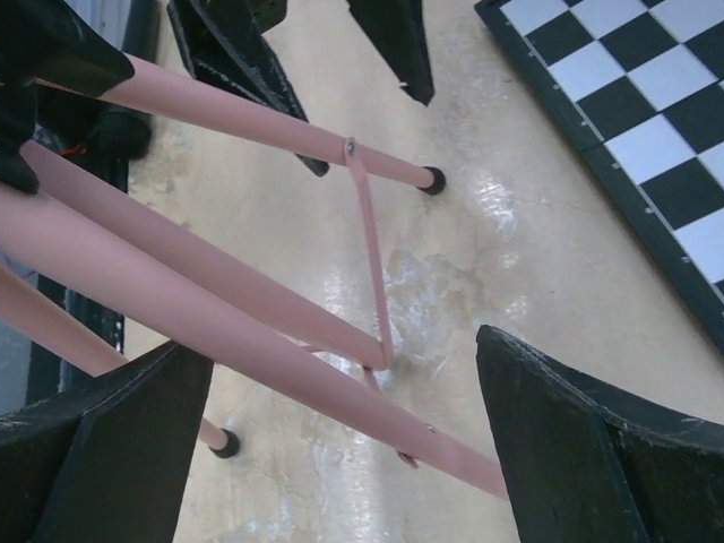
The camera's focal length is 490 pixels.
The tripod leg at pixel (22,223) is positioned to the gripper's left.
The gap between the jaw tips and the black-and-white chessboard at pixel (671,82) is about 0.299 metres.
The range from the camera to the tripod leg at pixel (22,223) is 0.108 metres.
